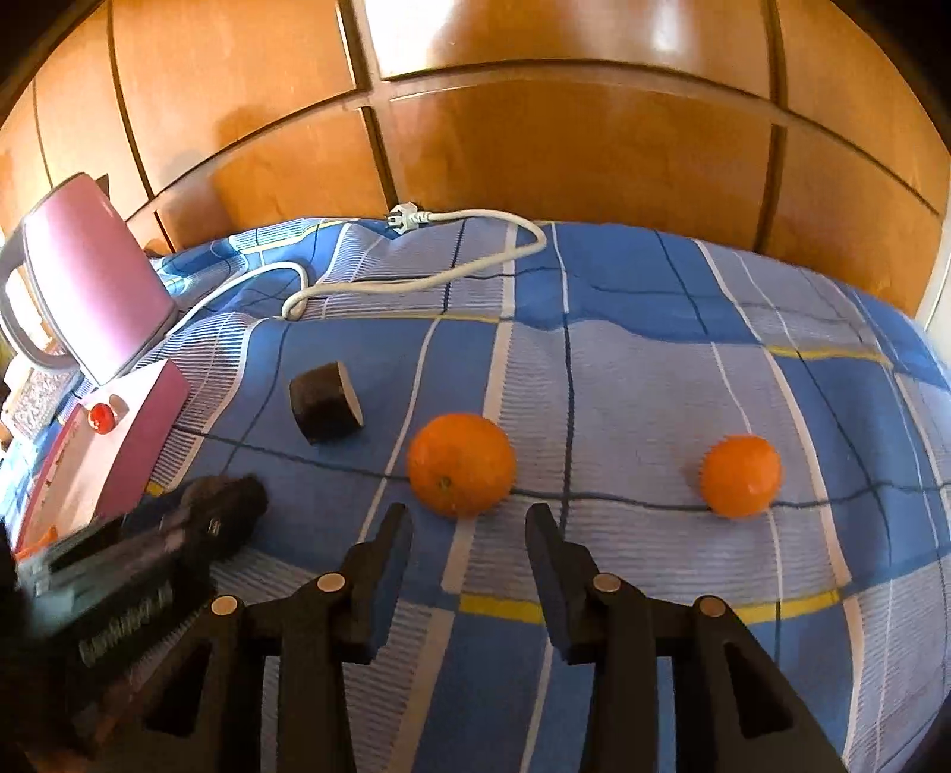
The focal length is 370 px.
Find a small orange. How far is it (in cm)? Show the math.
Position in the image: (460, 460)
Edges: (407, 465), (515, 465)
Span in the image = 515 - 407 = 108 px
True span ≈ 3.8 cm
Distance = focal length * true span / span in the image = 370 * 3.8 / 108 = 13.0 cm
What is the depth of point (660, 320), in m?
0.196
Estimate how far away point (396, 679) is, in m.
0.098
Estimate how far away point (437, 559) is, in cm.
12.8
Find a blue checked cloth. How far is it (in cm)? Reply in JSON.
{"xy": [619, 350], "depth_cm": 18.1}
